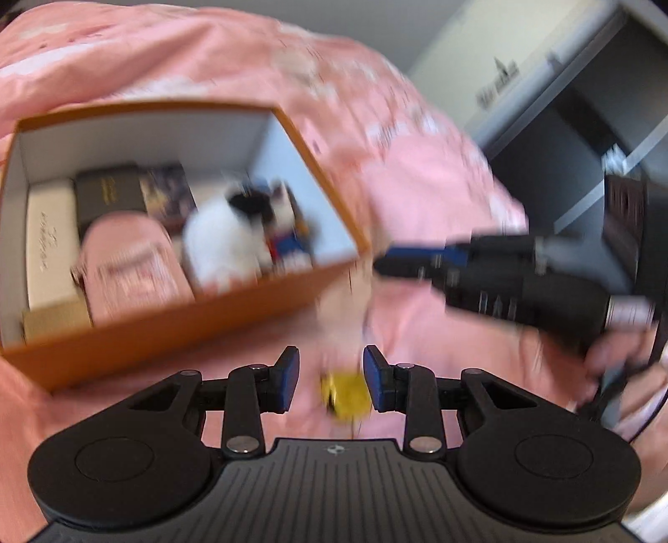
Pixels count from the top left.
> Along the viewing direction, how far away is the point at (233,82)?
38.4 centimeters
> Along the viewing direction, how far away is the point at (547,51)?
130.7 centimeters
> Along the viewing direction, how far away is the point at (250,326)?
28.9 centimeters
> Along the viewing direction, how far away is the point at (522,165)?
179.4 centimeters
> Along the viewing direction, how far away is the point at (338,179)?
45.0 centimeters
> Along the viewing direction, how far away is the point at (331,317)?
36.2 centimeters
